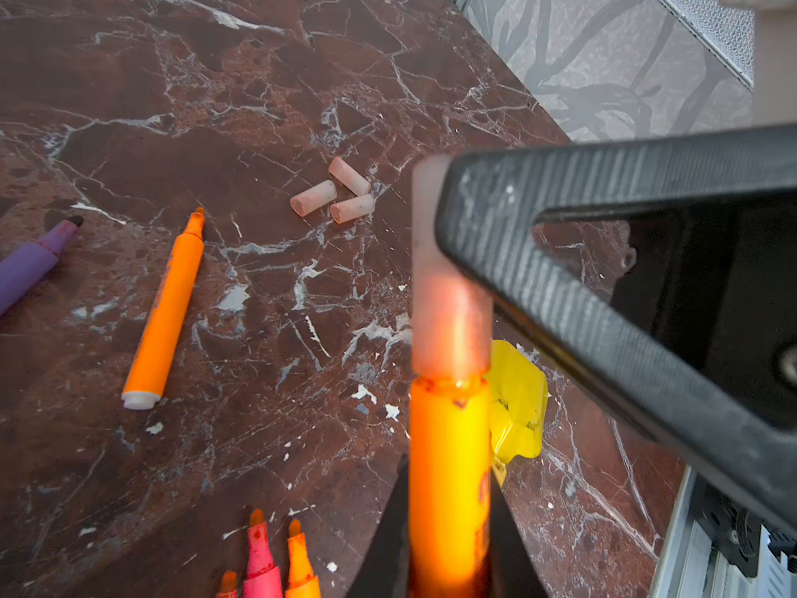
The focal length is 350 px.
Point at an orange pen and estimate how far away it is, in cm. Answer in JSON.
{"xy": [158, 345], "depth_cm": 18.5}
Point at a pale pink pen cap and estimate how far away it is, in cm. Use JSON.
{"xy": [319, 195], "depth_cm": 28.1}
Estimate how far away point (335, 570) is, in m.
0.185
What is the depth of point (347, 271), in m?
0.273
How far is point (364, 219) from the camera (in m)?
0.306
